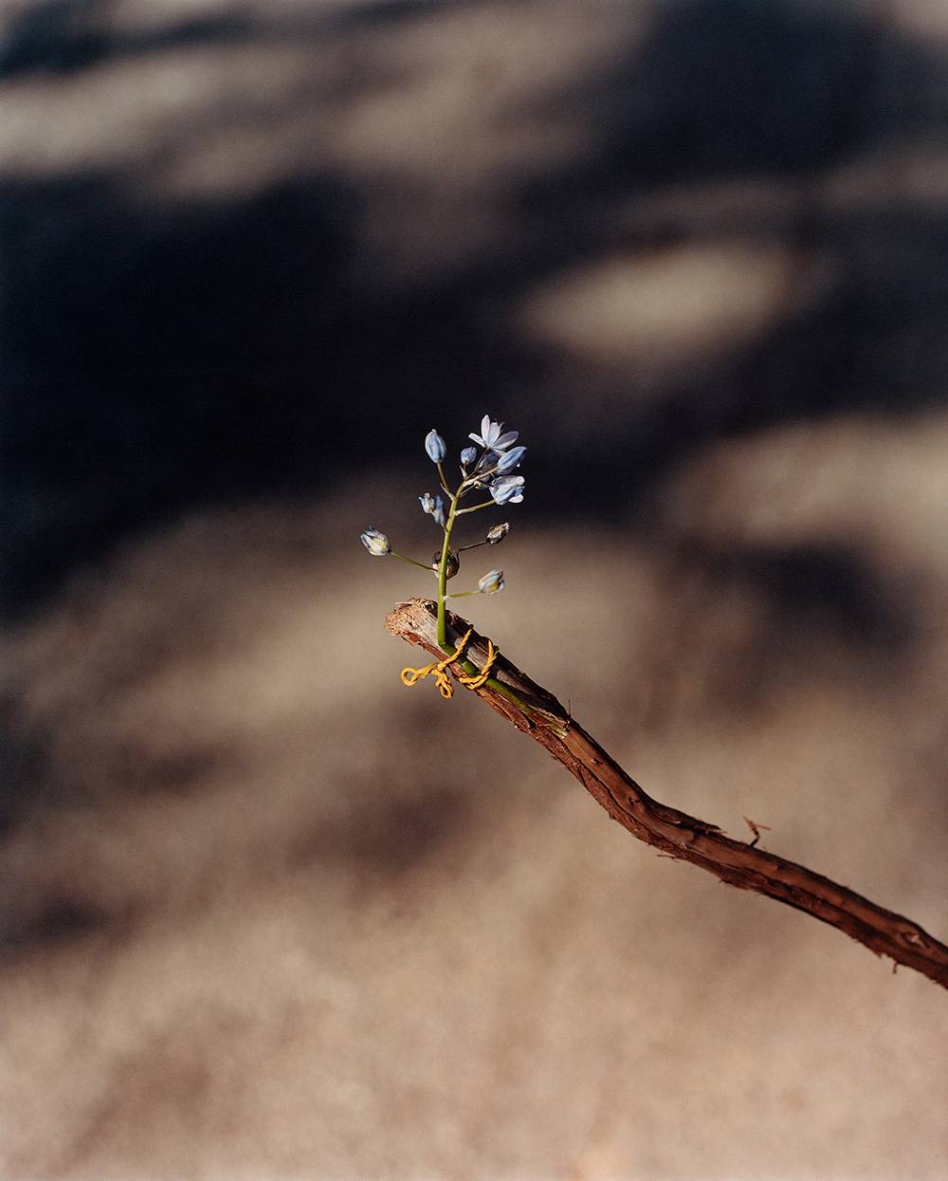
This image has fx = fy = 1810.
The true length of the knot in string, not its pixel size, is 1.5 inches.
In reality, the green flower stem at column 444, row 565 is 0.1 inches wide.
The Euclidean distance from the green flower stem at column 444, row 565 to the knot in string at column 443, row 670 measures 2.0 inches.
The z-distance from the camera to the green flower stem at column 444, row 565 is 26.0 inches.
